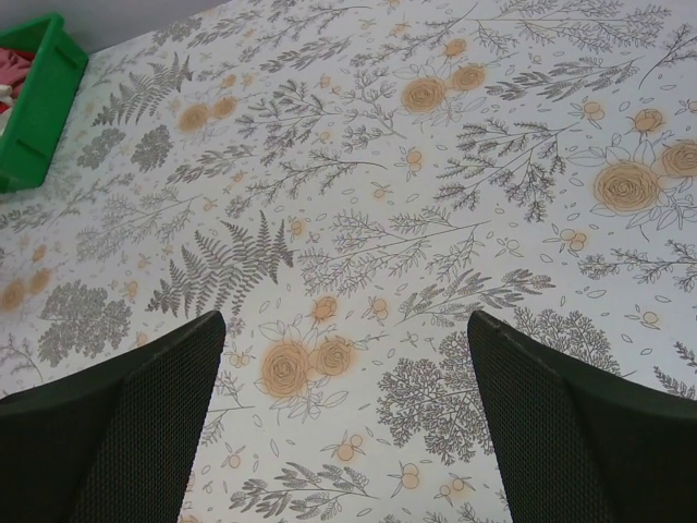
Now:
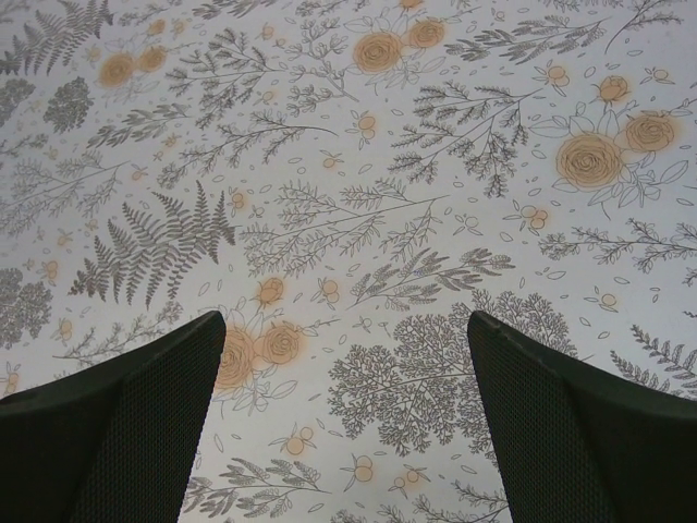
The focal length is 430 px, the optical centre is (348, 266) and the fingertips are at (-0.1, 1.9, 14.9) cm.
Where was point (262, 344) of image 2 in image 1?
[316, 356]
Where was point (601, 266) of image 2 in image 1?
[641, 285]
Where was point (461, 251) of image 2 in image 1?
[503, 271]
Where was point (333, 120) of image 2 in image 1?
[383, 155]
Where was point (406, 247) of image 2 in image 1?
[451, 269]
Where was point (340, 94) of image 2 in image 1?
[389, 132]
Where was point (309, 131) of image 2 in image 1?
[361, 165]
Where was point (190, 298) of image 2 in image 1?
[251, 314]
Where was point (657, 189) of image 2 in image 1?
[695, 212]
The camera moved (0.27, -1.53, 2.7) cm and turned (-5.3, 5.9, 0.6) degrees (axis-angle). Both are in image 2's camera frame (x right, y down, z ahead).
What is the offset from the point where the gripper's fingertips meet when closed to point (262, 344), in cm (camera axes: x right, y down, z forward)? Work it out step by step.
In image 1: (316, 356)
Lens distortion: small
Corrected for the turn = (316, 356) rotated by (5.3, -5.9, -0.6) degrees = (273, 317)
Shift in y = 317 - 344 = -27 px
Pixels from centre = 317 - 266 = 51 px
Depth = (focal length * move down - pixels from centre * move ahead) / shift = (430 * (-1.53) - 51 * 2.7) / (-27) = (-657.9 - 137.7) / (-27) = -795.6 / (-27) = 29.5 cm
Right of the camera = (x - centre x) * depth / focal length = (262 - 348) * 29.5 / 430 = -5.9 cm
Down from the camera = (y - centre y) * depth / focal length = (344 - 266) * 29.5 / 430 = 5.4 cm
From the fingertips = (right, down, depth) - fingertips = (-5.9, 5.4, 29.5) - (-0.1, 1.9, 14.9) = (-5.8, 3.5, 14.6) cm
Between the fingers? no
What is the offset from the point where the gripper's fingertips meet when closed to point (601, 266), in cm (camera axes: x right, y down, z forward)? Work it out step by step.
In image 1: (641, 285)
Lens distortion: small
Corrected for the turn = (641, 285) rotated by (5.3, -5.9, -0.6) degrees = (580, 243)
Shift in y = 243 - 266 = -23 px
Pixels from centre = 243 - 266 = -23 px
Depth = (focal length * move down - pixels from centre * move ahead) / shift = (430 * (-1.53) - (-23) * 2.7) / (-23) = (-657.9 - (-62.1)) / (-23) = -595.8 / (-23) = 25.9 cm
Right of the camera: about 15.4 cm
Down from the camera: about 0.0 cm
From the fingertips = (right, down, depth) - fingertips = (15.4, 0.0, 25.9) - (-0.1, 1.9, 14.9) = (15.5, -1.9, 11.0) cm
Between the fingers? no
